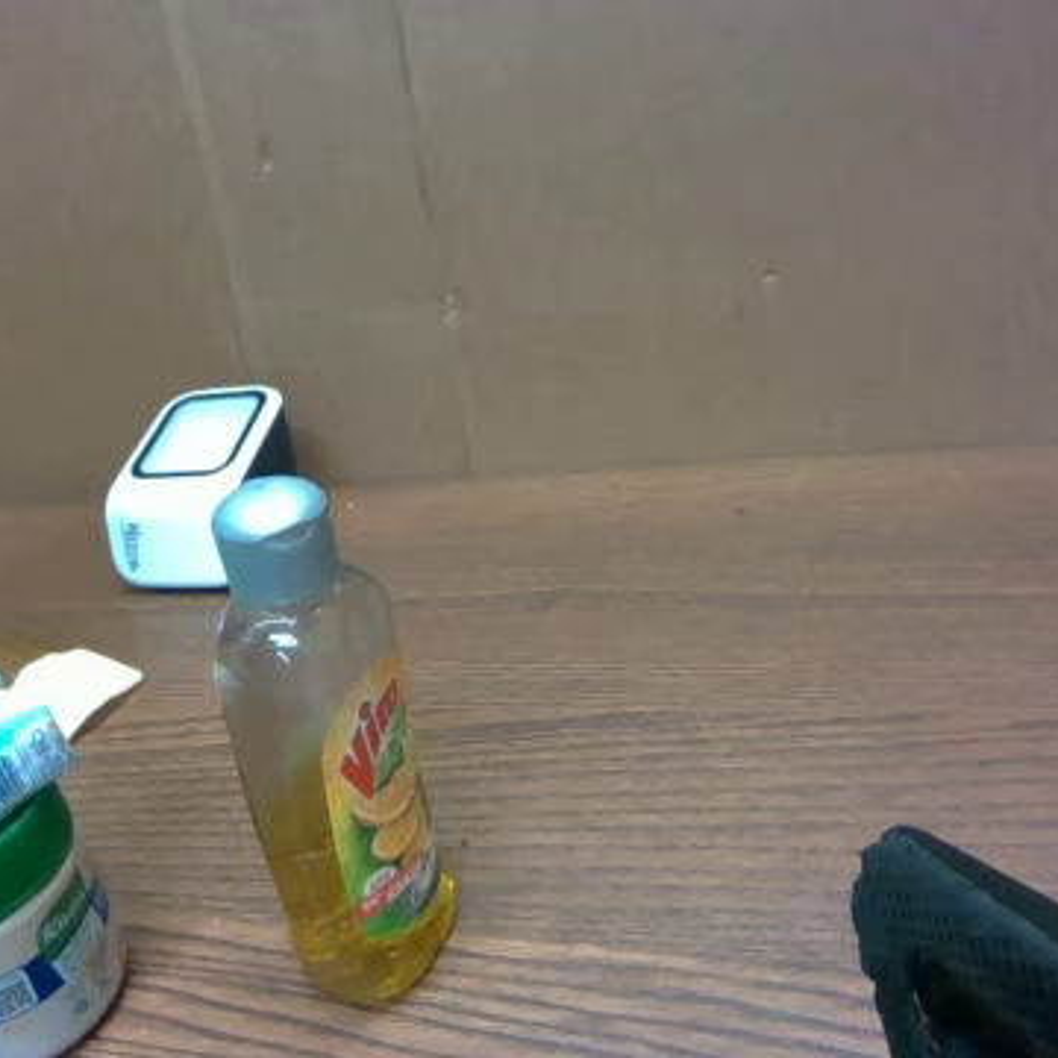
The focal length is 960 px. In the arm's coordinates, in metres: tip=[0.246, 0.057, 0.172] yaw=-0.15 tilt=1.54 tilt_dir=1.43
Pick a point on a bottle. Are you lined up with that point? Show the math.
Bottle: pixel (312, 700)
Where the gripper would land if it went straight down: below the image
Gap right in the image ≈ -0.040 m
Gap up in the image ≈ 0.137 m
Image right, in the arm's axes = (cos(yaw), sin(yaw)) = (cos(-0.15), sin(-0.15)) = (0.989, -0.149)
Image up, in the arm's axes = (-sin(yaw), cos(yaw)) = (0.149, 0.989)
Move = gap right · image right + gap up · image up = -0.040 · (0.989, -0.149) + 0.137 · (0.149, 0.989) = (-0.019, 0.141) m
Target = tip + move = (0.246, 0.057) + (-0.019, 0.141) = (0.227, 0.198) m
Distance to move = √((-0.019)² + 0.141²) = 0.142 m
Lined up (within 0.02 m)? 0.142 ≥ 0.02, so no
